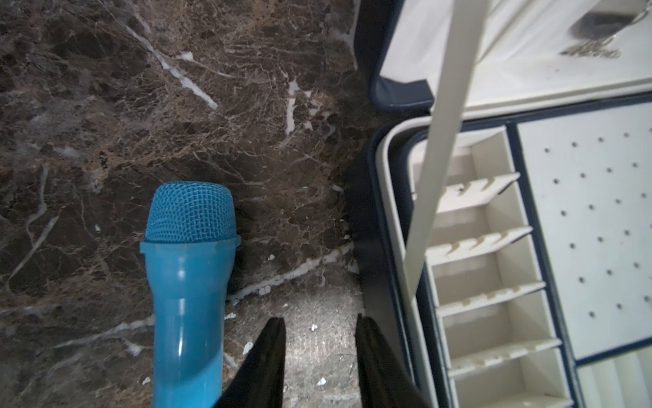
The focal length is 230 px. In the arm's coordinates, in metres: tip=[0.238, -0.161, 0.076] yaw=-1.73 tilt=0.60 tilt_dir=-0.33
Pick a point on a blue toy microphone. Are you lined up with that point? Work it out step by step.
Blue toy microphone: pixel (191, 242)
Where the gripper would land if lowered vertically: (310, 287)
Offset right in the image ≈ -0.061 m
Offset up in the image ≈ 0.032 m
Image right, in the arm's axes = (cos(yaw), sin(yaw)) = (cos(-1.73), sin(-1.73)) = (-0.159, -0.987)
Image up, in the arm's axes = (-sin(yaw), cos(yaw)) = (0.987, -0.159)
Move = offset right × image right + offset up × image up = -0.061 × (-0.159, -0.987) + 0.032 × (0.987, -0.159) = (0.041, 0.055) m
Target = tip + move = (0.238, -0.161) + (0.041, 0.055) = (0.279, -0.106) m
Length of the move = √(0.041² + 0.055²) = 0.069 m
Lined up (within 0.02 m)? 0.069 ≥ 0.02, so no
